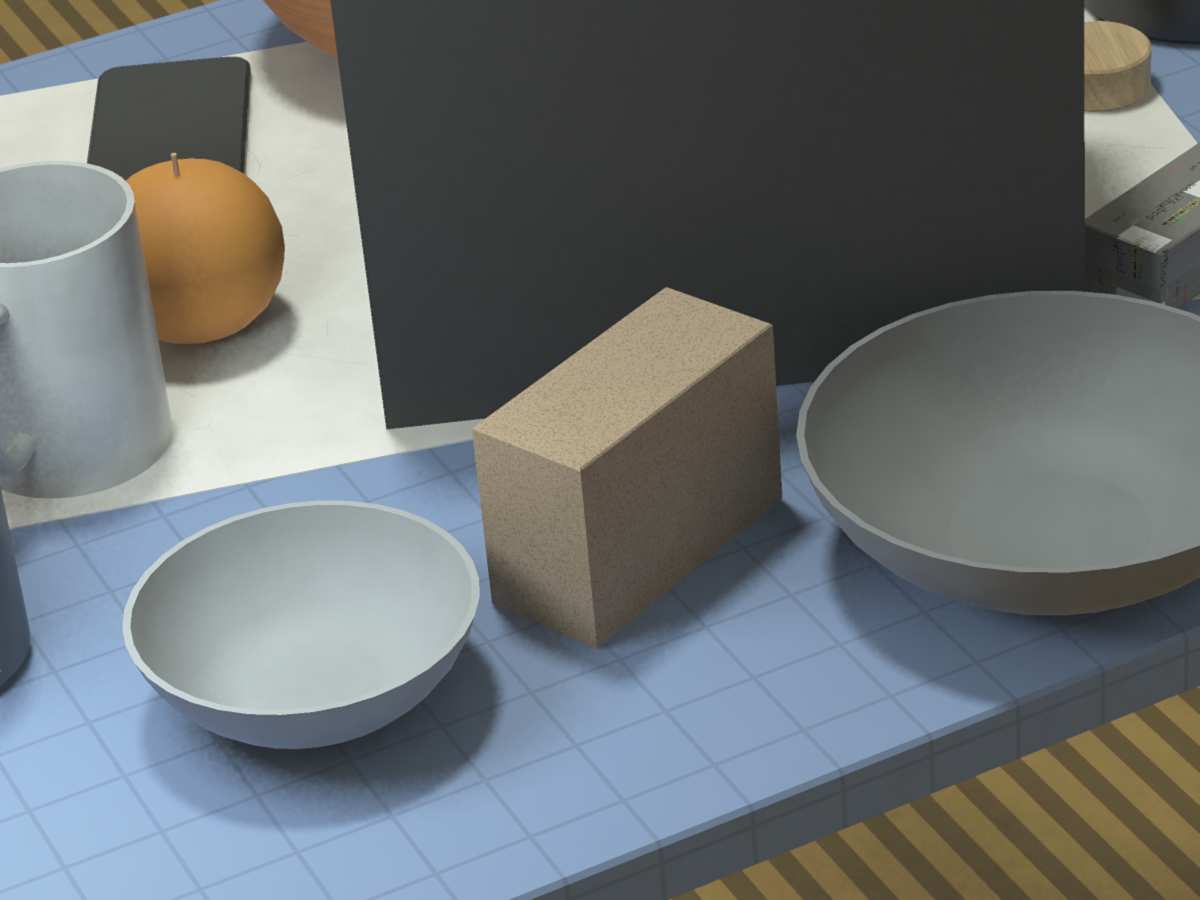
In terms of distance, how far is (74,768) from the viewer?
137.5cm

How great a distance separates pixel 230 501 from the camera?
151.5cm

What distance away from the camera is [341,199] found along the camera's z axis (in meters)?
1.715

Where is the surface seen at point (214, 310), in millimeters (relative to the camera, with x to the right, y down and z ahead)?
(-167, -60, 1581)

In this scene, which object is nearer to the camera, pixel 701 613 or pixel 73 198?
pixel 701 613

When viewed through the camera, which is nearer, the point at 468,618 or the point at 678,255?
the point at 468,618

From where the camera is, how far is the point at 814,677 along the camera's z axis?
54.59 inches

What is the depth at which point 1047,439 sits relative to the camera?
1.493 meters

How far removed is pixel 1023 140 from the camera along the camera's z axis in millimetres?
1498

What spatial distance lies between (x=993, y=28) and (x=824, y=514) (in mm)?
207

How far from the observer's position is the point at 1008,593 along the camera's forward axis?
1354mm

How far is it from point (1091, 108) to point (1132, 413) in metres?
0.282

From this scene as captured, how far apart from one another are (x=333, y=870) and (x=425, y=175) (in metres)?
0.313

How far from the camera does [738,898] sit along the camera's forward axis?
262.2 cm

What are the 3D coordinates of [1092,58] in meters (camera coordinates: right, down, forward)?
(0.233, -0.185, 1.728)

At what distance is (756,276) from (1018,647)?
0.219m

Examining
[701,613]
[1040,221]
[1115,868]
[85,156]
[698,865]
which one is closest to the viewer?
[698,865]
